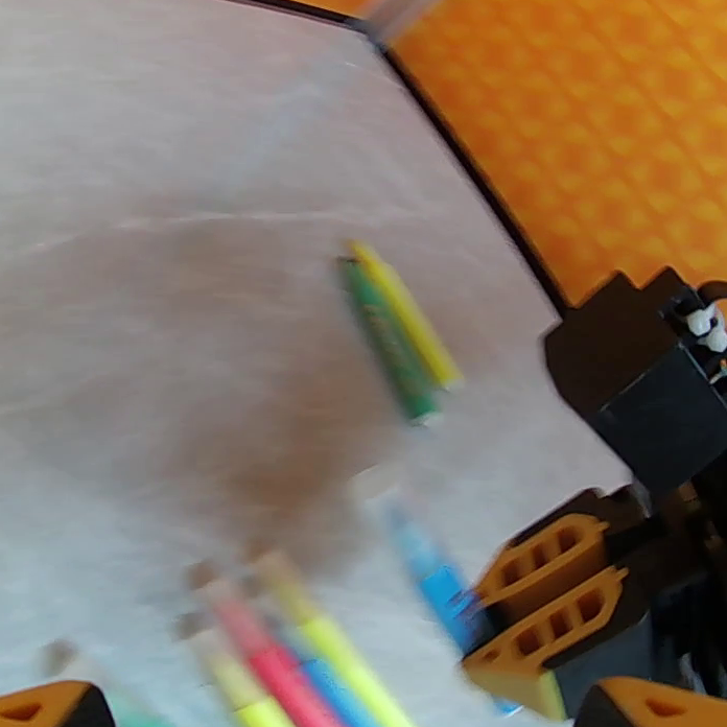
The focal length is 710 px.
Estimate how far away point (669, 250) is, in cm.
68.4
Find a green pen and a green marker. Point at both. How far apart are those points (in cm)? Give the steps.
Green pen: at (142, 725), depth: about 22.1 cm
Green marker: at (397, 357), depth: about 43.9 cm
Offset in the image plane: about 17.3 cm
Depth offset = 43.9 - 22.1 = 21.8 cm
Straight-line distance = sqrt(offset in the image plane^2 + depth offset^2) = sqrt(17.3^2 + 21.8^2) = 27.8 cm
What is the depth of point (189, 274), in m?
0.365
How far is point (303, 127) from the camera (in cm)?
52.8
